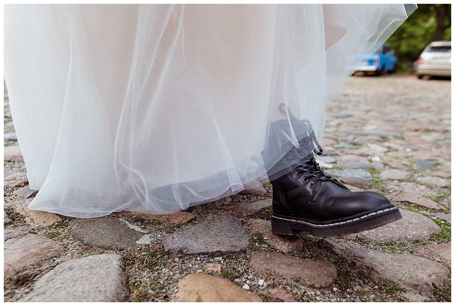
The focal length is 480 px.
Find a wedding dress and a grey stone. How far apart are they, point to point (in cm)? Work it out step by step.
Wedding dress: at (176, 96), depth ≈ 102.6 cm
Grey stone: at (398, 267), depth ≈ 96.1 cm
Gap in the image plane ≈ 57.4 cm
Depth gap = 102.6 − 96.1 = 6.5 cm
Total distance = √(gap in the image plane² + depth gap²) = √(57.4² + 6.5²) = 57.8 cm
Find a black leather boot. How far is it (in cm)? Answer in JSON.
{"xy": [325, 205], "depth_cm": 94.7}
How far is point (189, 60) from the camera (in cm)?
100.9
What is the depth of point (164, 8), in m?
0.974
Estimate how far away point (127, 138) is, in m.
1.049
